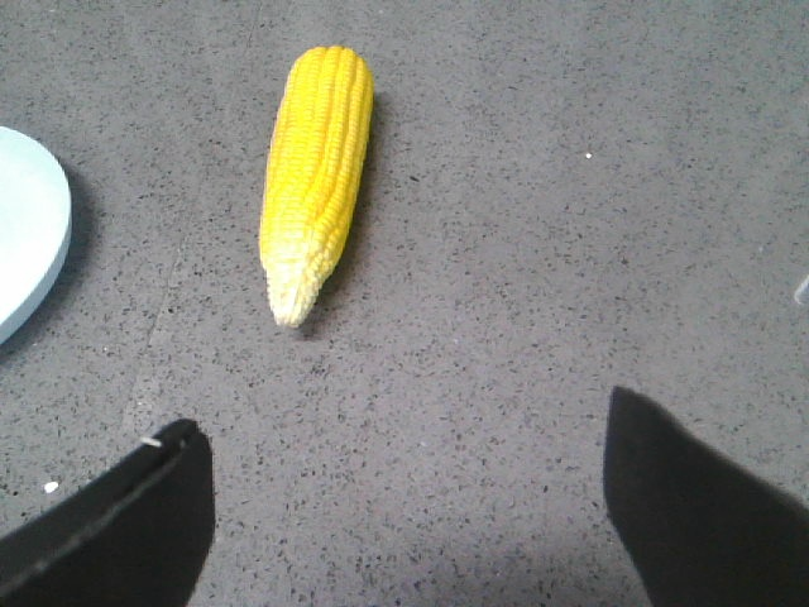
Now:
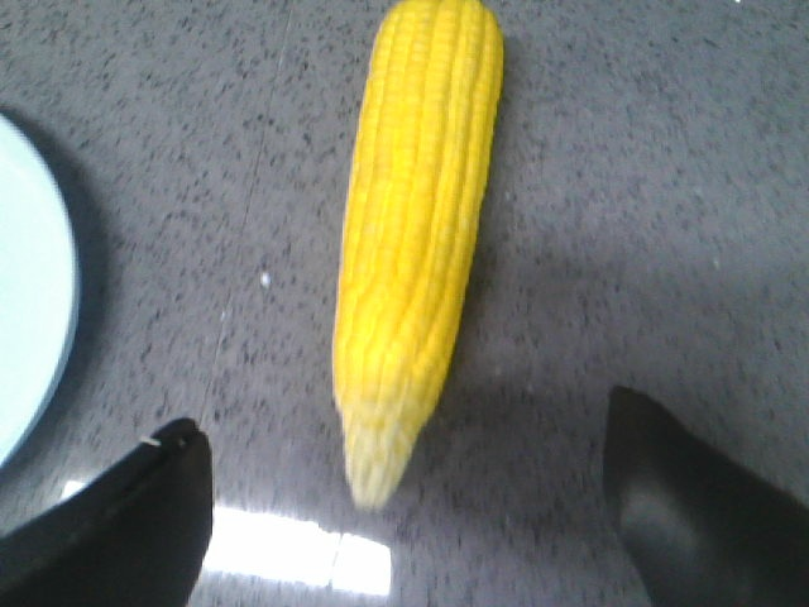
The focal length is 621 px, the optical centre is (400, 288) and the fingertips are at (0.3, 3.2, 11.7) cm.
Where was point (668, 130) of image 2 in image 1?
[490, 131]
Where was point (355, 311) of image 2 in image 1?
[274, 197]
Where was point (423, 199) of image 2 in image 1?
[318, 133]
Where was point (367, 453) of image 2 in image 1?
[284, 282]
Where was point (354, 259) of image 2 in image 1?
[272, 173]
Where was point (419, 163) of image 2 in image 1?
[315, 117]
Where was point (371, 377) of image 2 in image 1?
[285, 230]
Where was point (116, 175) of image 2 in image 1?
[104, 177]
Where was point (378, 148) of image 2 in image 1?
[289, 113]
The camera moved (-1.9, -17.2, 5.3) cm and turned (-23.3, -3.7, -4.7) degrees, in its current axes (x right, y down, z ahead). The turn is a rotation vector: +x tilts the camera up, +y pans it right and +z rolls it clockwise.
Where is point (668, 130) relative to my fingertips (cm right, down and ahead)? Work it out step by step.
Same point in image 1: (490, 131)
Lens distortion: small
Corrected for the turn = (490, 131) rotated by (23.3, 3.7, 4.7) degrees = (584, -180)
Disparity in y = -180 − 130 = -310 px
Pixels from centre = -180 − 288 = -468 px
Depth = (focal length × move down − pixels from centre × move ahead) / disparity = (621 × (-17.2) − (-468) × 5.3) / (-310) = (-10681.2 − (-2480.4)) / (-310) = -8200.8 / (-310) = 26.5 cm
Right of the camera = (x − centre x) × depth / focal length = (668 − 400) × 26.5 / 621 = 11.4 cm
Down from the camera = (y − centre y) × depth / focal length = (130 − 288) × 26.5 / 621 = -6.7 cm
Offset = (right, down, depth) − fingertips = (11.4, -6.7, 26.5) − (0.3, 3.2, 11.7) = (11.1, -9.9, 14.8) cm
Between the fingers? no
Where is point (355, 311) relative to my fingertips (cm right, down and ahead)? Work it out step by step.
Same point in image 1: (274, 197)
Lens distortion: small
Corrected for the turn = (274, 197) rotated by (23.3, 3.7, 4.7) degrees = (319, -102)
Disparity in y = -102 − 311 = -413 px
Pixels from centre = -102 − 288 = -390 px
Depth = (focal length × move down − pixels from centre × move ahead) / disparity = (621 × (-17.2) − (-390) × 5.3) / (-413) = (-10681.2 − (-2067)) / (-413) = -8614.2 / (-413) = 20.9 cm
Right of the camera = (x − centre x) × depth / focal length = (355 − 400) × 20.9 / 621 = -1.5 cm
Down from the camera = (y − centre y) × depth / focal length = (311 − 288) × 20.9 / 621 = 0.8 cm
Offset = (right, down, depth) − fingertips = (-1.5, 0.8, 20.9) − (0.3, 3.2, 11.7) = (-1.8, -2.4, 9.2) cm
Between the fingers? no
